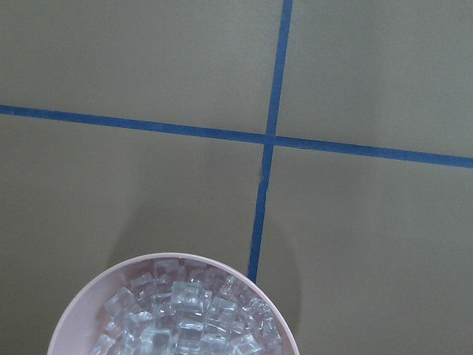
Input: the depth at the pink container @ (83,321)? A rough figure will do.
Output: about 29 centimetres
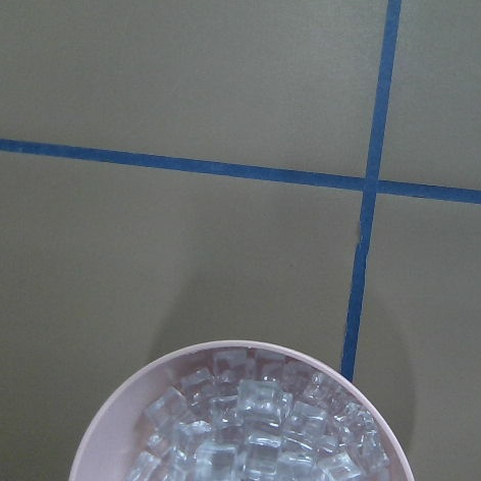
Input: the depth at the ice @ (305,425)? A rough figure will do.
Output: about 30 centimetres
